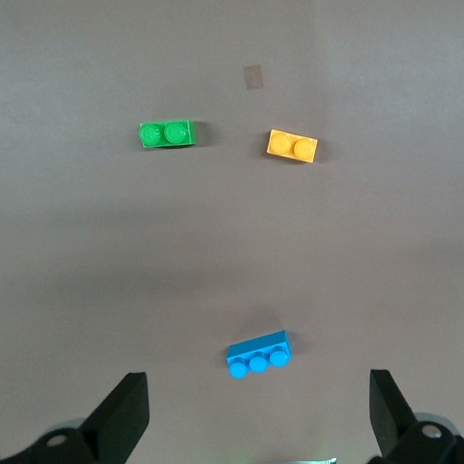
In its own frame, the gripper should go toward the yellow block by 15 mm right and 151 mm up.
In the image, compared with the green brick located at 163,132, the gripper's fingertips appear lower.
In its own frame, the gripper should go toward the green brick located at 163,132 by 143 mm left and 165 mm up.
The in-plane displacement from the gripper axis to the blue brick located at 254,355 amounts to 35 mm left and 152 mm down.
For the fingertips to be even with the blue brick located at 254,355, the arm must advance 388 mm.
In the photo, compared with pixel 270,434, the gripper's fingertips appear higher.
